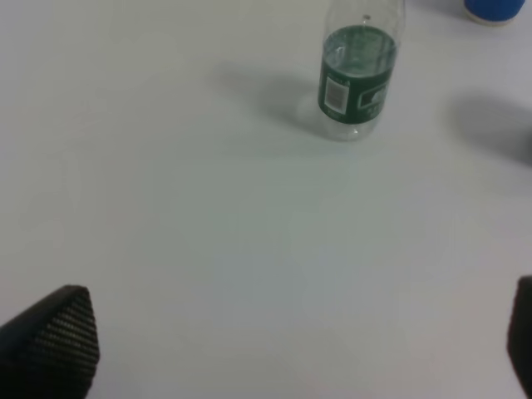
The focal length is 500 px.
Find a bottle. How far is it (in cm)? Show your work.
Position in the image: (362, 28)
Edges: (322, 65), (391, 72)
Size in pixels = sqrt((391 - 322)^2 + (72 - 65)^2) = 69 px
Actual size: about 5.3 cm
Depth = focal length * actual size / size in pixels = 500 * 5.3 / 69 = 38.4 cm
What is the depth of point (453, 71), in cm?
49.6
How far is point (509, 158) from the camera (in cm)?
43.1
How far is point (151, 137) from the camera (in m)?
0.440
